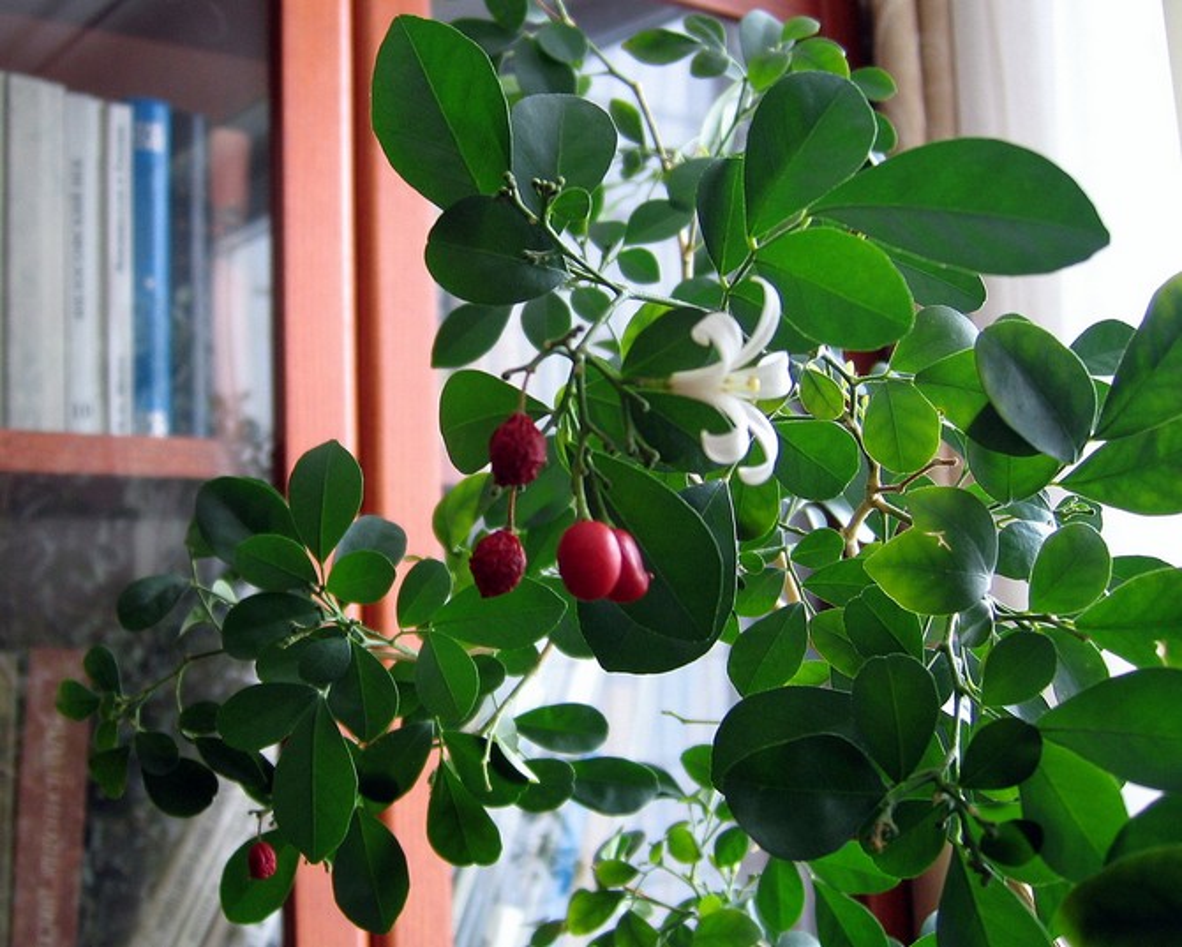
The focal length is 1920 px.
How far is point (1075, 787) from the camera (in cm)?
28.5
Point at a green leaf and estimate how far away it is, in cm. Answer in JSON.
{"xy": [972, 208], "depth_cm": 28.8}
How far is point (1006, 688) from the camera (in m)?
0.311
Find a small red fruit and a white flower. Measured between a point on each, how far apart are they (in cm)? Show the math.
Small red fruit: at (590, 559), depth ≈ 28.0 cm
White flower: at (740, 385), depth ≈ 30.0 cm
Offset in the image plane ≈ 3.5 cm
Depth offset = 30.0 - 28.0 = 2.0 cm
Straight-line distance = sqrt(offset in the image plane^2 + depth offset^2) = sqrt(3.5^2 + 2.0^2) = 4.0 cm
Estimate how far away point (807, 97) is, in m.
0.305
